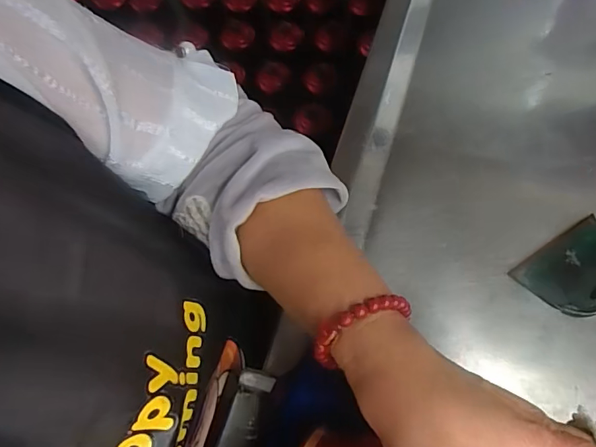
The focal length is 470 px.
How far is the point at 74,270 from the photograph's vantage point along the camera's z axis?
0.219 m

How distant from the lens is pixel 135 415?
0.745ft

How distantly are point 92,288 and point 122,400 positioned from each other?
0.051 meters

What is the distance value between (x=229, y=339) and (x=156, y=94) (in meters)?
0.182

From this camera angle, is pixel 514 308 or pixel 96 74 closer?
pixel 96 74

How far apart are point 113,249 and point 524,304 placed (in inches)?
11.10

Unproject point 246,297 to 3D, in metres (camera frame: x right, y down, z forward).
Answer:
(-0.038, 0.056, 0.370)

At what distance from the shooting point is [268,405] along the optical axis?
320 millimetres

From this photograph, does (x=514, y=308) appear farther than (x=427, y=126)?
No

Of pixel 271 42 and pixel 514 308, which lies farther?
pixel 271 42

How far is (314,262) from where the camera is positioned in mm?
262

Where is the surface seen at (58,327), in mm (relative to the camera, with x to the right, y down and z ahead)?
(-97, 42, 205)

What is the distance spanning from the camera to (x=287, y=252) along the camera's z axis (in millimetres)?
280

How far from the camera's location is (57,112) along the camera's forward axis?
227mm

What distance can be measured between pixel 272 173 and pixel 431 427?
16.5cm

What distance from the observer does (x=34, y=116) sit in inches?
8.42

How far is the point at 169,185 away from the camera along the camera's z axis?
1.042 ft

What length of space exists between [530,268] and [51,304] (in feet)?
1.025

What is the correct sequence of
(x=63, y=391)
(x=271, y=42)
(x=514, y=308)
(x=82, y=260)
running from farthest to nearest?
1. (x=271, y=42)
2. (x=514, y=308)
3. (x=82, y=260)
4. (x=63, y=391)

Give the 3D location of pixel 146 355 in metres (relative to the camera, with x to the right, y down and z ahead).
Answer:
(-0.071, 0.063, 0.236)

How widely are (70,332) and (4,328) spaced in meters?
0.025

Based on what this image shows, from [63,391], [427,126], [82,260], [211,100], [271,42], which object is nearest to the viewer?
[63,391]

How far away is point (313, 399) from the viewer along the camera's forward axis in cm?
28.3
